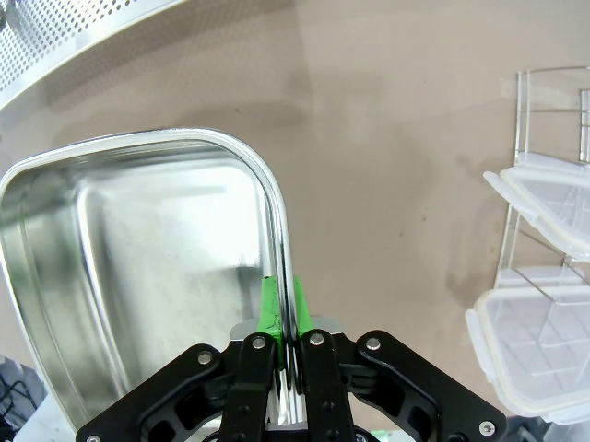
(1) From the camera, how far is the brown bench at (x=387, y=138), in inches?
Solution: 10.9in
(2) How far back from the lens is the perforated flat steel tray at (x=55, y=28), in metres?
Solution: 0.286m
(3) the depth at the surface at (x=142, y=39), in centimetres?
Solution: 28.0cm
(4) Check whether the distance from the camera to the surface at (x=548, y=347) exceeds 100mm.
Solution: yes
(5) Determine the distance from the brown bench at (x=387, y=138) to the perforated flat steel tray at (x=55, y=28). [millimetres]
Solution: 421mm
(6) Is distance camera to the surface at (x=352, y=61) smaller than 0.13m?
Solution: no
